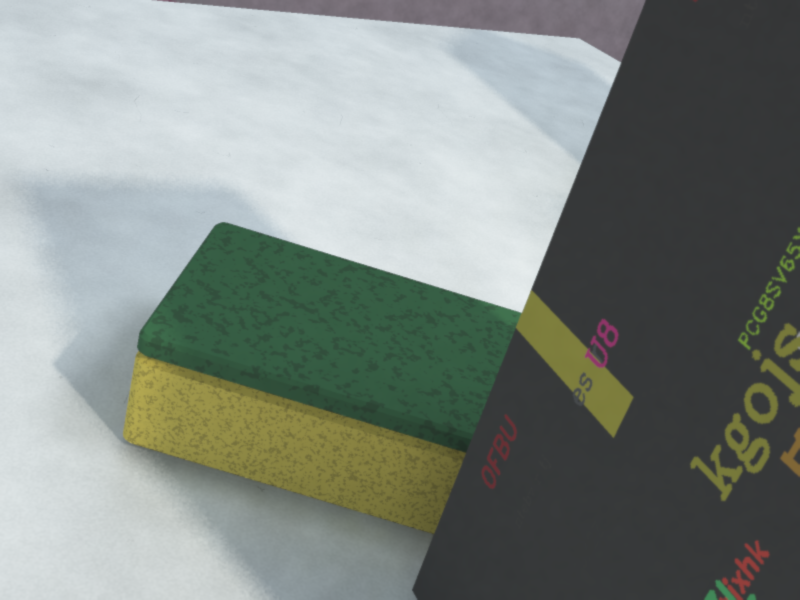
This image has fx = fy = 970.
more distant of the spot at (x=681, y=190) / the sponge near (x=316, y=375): sponge near (x=316, y=375)
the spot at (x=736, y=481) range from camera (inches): 5.8
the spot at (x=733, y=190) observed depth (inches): 5.8
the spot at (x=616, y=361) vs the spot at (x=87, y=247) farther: spot at (x=87, y=247)
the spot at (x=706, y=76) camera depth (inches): 5.9
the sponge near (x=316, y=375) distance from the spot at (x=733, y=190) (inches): 4.7
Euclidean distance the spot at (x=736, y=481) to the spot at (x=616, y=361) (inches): 1.2
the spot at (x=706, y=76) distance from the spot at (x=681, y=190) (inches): 0.7
